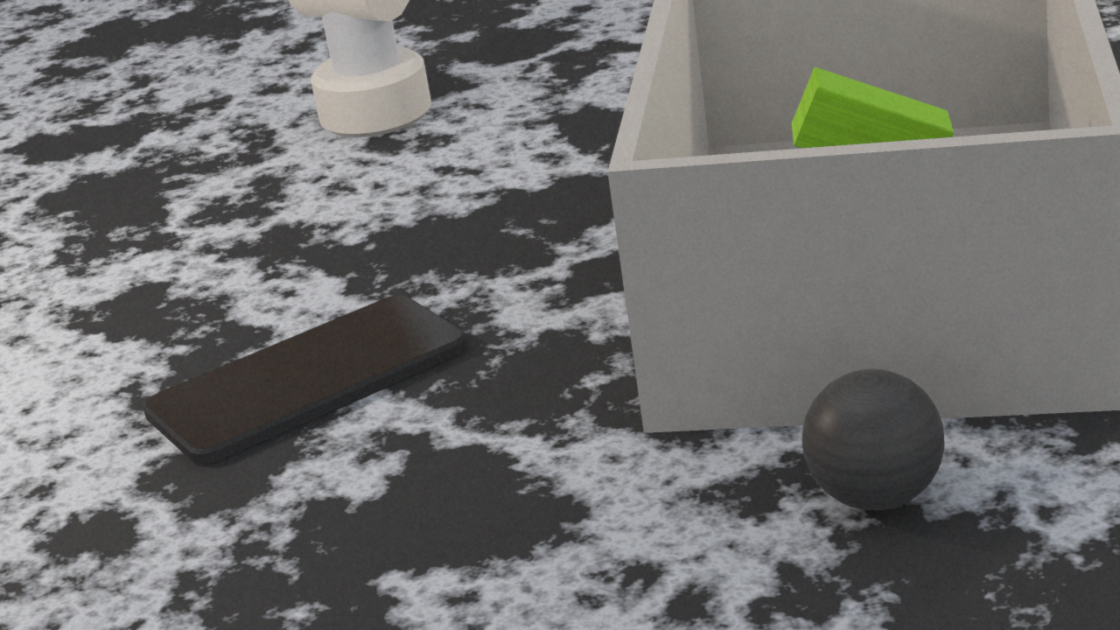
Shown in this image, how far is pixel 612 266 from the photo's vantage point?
0.935 metres

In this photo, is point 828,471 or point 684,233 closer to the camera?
point 828,471

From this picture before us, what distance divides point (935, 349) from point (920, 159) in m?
0.083

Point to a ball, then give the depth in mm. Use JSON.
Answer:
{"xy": [873, 439], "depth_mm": 687}

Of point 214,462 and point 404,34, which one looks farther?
point 404,34

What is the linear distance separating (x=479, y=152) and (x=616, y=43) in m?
0.176

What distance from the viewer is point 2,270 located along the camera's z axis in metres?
1.035

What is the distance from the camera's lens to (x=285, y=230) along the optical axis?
3.377 ft

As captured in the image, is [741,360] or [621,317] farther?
[621,317]

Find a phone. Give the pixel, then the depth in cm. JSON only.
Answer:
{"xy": [302, 378], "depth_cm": 85.9}

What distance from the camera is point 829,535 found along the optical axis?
709 millimetres

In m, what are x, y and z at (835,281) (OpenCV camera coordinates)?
(0.109, -0.013, 0.746)

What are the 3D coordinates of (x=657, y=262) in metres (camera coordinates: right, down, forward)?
(0.039, -0.021, 0.753)

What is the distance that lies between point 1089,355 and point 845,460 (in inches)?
4.89

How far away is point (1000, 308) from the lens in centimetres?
74.2

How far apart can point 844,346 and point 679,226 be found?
0.276 ft

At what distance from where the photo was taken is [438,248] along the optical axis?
0.982 metres

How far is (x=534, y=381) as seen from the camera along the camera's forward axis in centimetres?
84.4

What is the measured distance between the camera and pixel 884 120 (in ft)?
2.544
